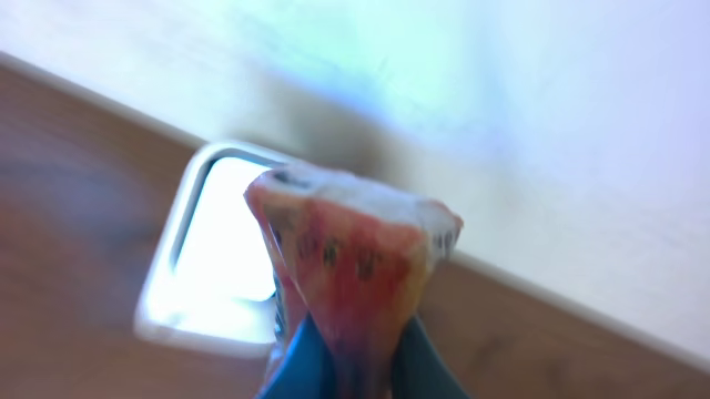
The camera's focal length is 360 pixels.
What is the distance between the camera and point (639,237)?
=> 292 millimetres
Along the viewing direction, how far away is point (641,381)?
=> 426 millimetres
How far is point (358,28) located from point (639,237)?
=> 281 millimetres
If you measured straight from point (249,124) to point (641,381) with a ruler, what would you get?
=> 528 millimetres
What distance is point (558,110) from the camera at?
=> 212 millimetres
